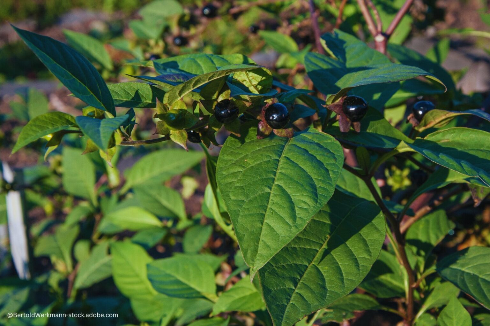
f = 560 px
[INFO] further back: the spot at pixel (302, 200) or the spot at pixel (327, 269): spot at pixel (327, 269)
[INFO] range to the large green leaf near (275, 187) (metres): 0.364
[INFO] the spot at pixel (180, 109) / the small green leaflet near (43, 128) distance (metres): 0.094
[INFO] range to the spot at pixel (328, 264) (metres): 0.412
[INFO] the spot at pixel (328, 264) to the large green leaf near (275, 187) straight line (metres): 0.087
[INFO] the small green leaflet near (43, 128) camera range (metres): 0.379
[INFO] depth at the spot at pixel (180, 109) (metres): 0.395
